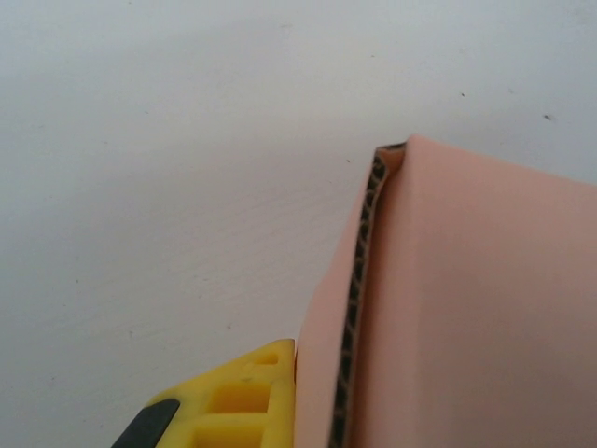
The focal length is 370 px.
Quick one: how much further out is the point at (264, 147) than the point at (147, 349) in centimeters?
3.0 centimeters
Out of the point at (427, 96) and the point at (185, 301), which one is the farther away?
the point at (427, 96)
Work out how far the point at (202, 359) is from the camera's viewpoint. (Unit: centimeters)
12.4 centimeters
